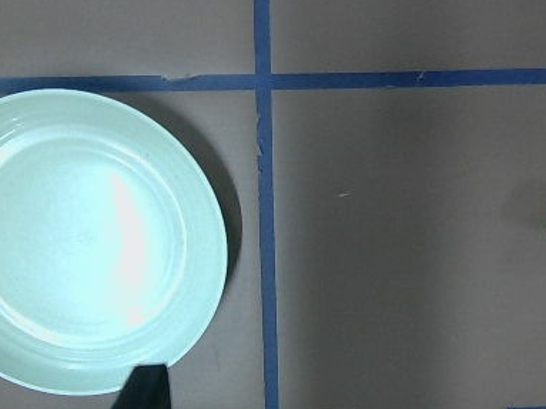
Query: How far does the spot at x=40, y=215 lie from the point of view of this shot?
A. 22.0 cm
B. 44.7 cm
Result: B
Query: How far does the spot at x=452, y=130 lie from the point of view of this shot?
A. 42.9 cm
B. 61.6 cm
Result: A
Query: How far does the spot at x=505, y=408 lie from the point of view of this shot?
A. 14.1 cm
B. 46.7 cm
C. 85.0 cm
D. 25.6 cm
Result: B
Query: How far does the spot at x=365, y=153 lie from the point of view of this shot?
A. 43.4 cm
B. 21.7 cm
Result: A
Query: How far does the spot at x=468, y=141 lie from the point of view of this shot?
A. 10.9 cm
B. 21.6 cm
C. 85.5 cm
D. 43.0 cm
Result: D
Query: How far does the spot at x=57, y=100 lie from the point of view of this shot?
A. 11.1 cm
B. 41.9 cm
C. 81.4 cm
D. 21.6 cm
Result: B
